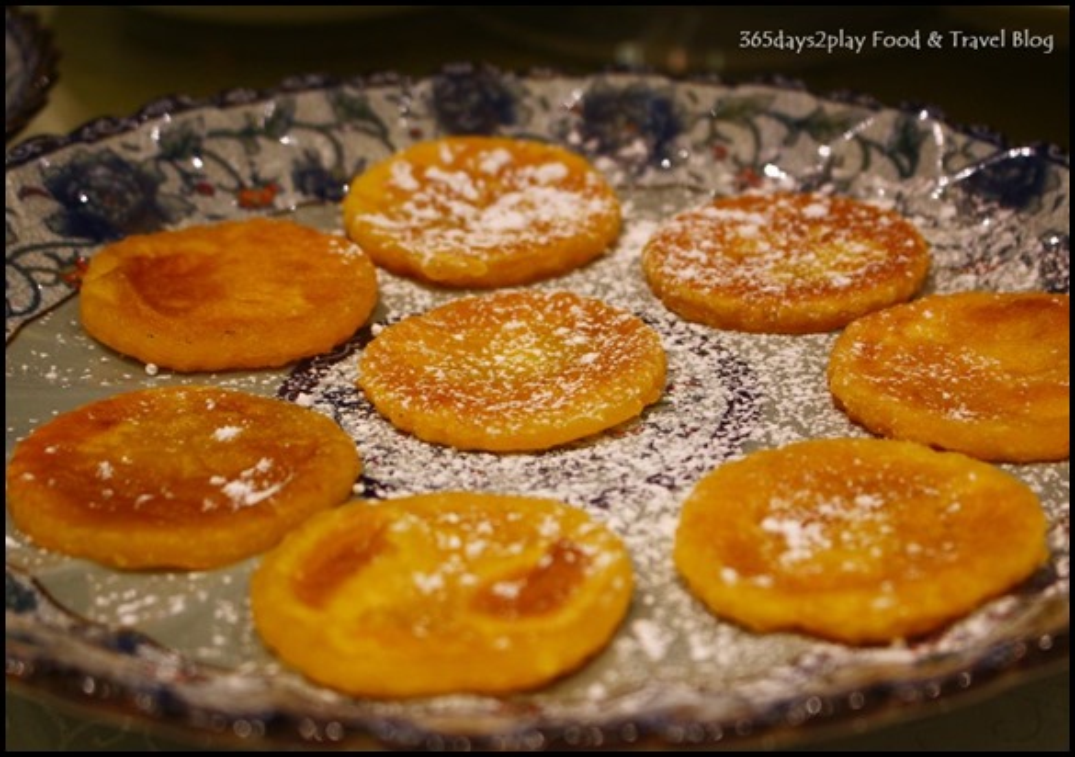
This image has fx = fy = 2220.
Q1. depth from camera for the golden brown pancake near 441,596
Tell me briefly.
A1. It's 39.2 centimetres away.

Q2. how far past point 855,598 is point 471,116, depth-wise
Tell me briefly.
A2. Estimated 19.7 centimetres.

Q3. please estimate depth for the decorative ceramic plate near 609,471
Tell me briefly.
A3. 44.3 centimetres, roughly.

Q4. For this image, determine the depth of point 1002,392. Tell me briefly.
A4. Its depth is about 45.0 centimetres.

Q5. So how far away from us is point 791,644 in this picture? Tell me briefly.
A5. The depth is 39.2 centimetres.

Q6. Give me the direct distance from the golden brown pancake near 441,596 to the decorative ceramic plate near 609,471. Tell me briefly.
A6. Best guess: 6.3 centimetres.

